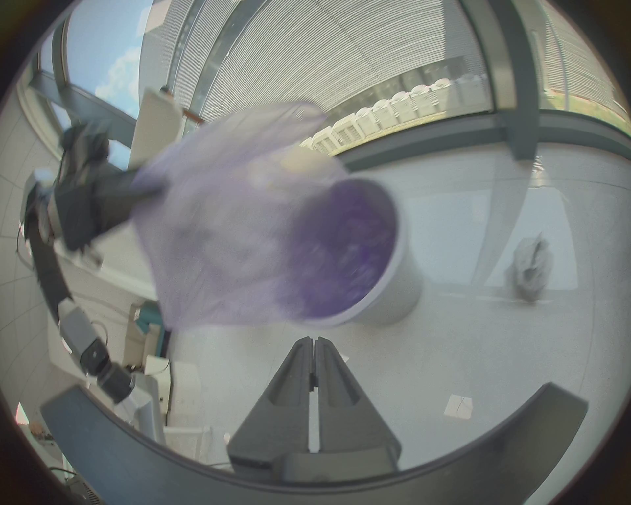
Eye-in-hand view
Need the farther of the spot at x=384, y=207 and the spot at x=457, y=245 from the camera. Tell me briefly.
The spot at x=457, y=245 is further.
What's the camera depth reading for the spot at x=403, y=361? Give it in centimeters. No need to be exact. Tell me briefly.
Estimated at 29 cm.
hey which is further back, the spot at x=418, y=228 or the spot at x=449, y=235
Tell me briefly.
Farther: the spot at x=418, y=228
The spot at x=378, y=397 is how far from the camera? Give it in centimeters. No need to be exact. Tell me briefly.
28 cm or so.
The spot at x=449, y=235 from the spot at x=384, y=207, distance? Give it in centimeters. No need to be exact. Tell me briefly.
Approximately 22 cm.
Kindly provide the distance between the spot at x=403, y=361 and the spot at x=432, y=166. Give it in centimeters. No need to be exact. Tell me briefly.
51 cm or so.
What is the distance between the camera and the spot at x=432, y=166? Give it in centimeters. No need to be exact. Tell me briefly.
Around 40 cm.
